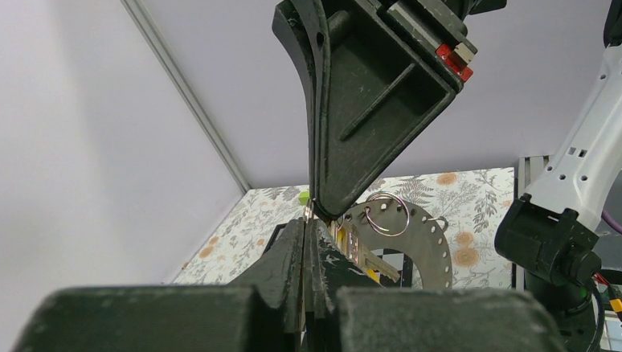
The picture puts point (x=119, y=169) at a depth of 768 millimetres.
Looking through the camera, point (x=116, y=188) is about 760 millimetres away.
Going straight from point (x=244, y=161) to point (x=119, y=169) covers 339 millimetres.
